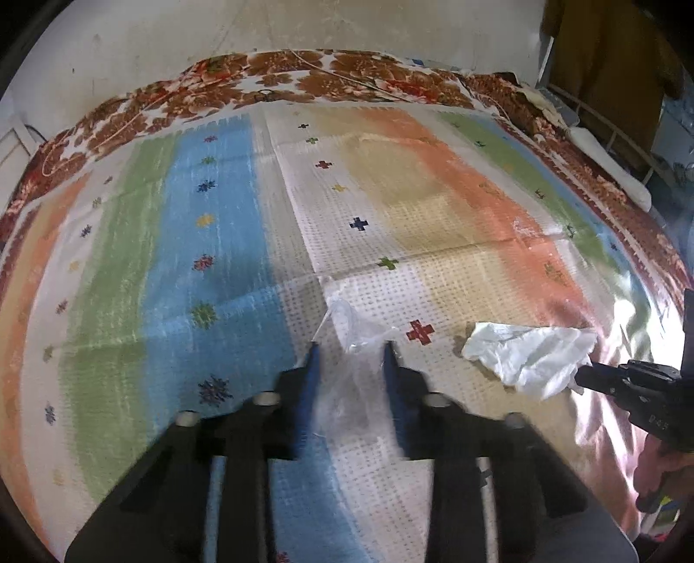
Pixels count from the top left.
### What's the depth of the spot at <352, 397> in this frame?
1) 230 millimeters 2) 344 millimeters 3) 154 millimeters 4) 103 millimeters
3

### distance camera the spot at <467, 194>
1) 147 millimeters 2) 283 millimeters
2

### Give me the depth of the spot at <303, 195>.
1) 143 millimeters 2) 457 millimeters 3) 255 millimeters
3

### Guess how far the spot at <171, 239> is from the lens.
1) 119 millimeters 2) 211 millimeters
2

